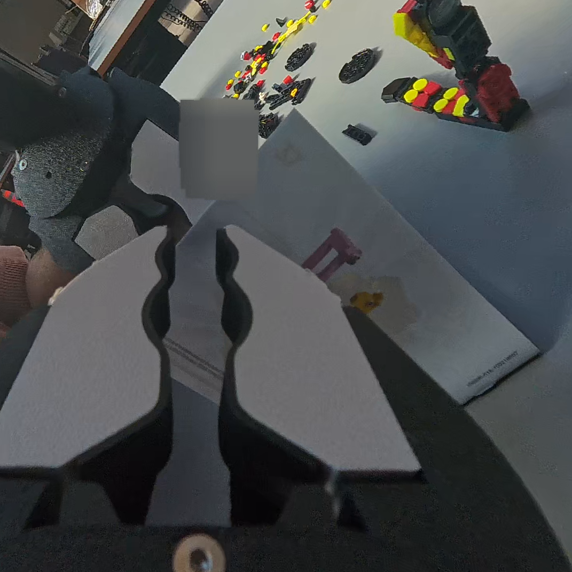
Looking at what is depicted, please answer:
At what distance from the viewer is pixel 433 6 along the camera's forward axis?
0.20 m

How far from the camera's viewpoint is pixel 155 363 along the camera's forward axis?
0.252ft

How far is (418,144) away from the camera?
11.32 inches

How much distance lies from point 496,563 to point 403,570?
14 mm

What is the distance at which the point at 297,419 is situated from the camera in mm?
73

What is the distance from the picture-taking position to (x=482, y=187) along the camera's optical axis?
0.800 feet

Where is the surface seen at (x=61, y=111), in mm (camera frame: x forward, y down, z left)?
(187, -85, 109)

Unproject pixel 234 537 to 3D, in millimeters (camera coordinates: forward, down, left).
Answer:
(53, 30, 7)

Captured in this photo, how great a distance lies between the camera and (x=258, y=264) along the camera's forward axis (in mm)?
109

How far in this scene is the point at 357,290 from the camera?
0.563 ft

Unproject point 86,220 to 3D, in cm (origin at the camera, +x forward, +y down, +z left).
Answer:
(18.3, -3.1, 9.3)

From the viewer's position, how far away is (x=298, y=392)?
7.8cm

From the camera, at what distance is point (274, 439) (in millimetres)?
69
